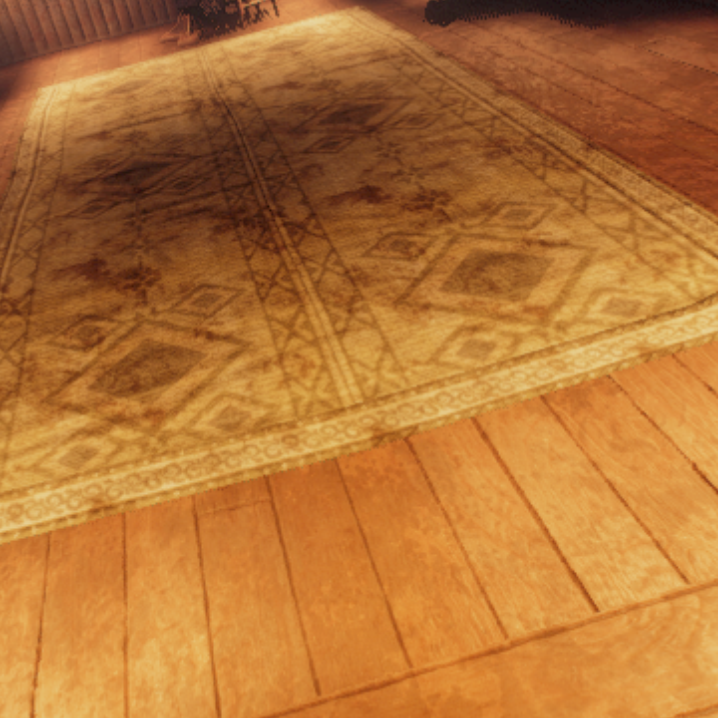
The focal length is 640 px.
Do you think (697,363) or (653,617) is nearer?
(653,617)

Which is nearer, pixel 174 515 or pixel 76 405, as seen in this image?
pixel 174 515

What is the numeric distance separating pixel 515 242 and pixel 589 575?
1538 millimetres

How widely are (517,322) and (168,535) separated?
150 cm

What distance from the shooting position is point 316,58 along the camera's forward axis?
5246 mm

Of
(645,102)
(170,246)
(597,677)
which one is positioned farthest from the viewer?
(645,102)

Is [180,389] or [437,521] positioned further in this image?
[180,389]

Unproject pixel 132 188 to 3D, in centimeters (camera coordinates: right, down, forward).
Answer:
(-146, -110, 383)

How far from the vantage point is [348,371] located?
2473 mm

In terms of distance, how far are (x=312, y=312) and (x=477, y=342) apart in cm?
69

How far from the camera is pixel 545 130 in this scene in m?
3.75

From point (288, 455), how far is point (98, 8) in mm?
7202

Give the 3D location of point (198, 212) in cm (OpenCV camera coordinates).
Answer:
(-93, -85, 350)

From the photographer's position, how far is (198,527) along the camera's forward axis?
2.08 m

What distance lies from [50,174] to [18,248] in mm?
1030

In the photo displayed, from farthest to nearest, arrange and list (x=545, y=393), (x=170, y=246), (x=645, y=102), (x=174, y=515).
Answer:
1. (x=645, y=102)
2. (x=170, y=246)
3. (x=545, y=393)
4. (x=174, y=515)

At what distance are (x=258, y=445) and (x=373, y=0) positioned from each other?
6.08 meters

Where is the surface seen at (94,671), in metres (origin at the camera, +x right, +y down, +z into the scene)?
(-0.73, 0.84, 1.78)

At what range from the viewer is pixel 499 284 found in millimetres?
2768

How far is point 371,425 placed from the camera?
228 cm

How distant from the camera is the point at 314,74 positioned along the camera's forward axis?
4.95 m

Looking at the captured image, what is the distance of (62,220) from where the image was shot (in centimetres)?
362

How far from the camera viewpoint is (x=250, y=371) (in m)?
2.52
